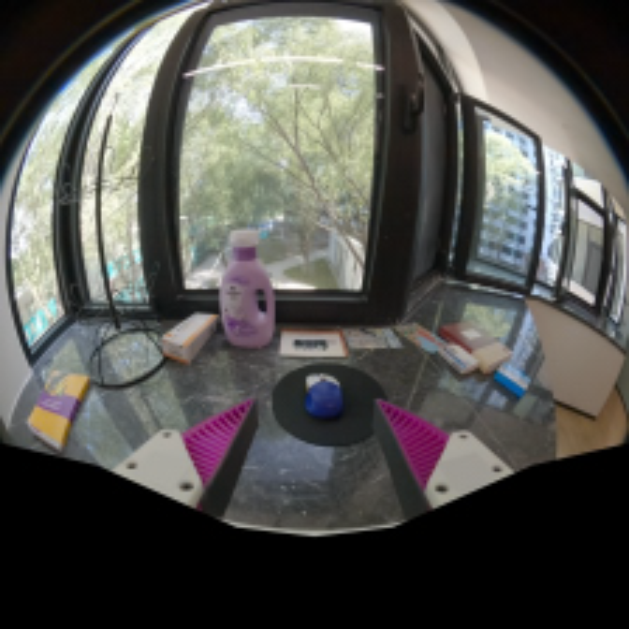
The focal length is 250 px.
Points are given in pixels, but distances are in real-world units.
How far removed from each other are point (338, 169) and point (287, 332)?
451 millimetres

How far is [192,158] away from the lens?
1.598 feet

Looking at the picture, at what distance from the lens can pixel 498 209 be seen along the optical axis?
97.4cm

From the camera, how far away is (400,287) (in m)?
0.668

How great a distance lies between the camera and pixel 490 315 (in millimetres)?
838

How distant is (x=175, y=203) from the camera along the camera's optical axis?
0.533 m

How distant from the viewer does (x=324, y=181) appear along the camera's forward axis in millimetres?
570

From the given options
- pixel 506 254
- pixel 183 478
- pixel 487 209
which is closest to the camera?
pixel 183 478

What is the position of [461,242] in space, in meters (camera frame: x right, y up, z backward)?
(0.782, 0.377, -1.099)

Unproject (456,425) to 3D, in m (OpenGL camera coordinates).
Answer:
(0.265, -0.210, -0.369)

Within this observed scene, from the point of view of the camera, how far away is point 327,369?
52.2cm

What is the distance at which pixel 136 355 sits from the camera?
0.492 m

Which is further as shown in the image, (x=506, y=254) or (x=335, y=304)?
(x=506, y=254)

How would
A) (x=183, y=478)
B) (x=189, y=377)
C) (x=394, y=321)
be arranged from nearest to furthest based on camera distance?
(x=183, y=478)
(x=189, y=377)
(x=394, y=321)

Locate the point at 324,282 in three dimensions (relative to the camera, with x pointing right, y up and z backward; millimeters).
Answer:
(27, 90, -700)

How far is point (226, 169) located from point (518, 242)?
61.42 inches

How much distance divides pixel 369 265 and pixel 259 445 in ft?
1.685

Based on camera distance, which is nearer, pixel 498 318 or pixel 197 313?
pixel 197 313

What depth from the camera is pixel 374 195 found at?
0.570 metres

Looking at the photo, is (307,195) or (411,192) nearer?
(411,192)

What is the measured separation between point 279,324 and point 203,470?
0.612m

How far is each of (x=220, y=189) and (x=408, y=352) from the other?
0.643m

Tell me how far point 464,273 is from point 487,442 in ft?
3.499
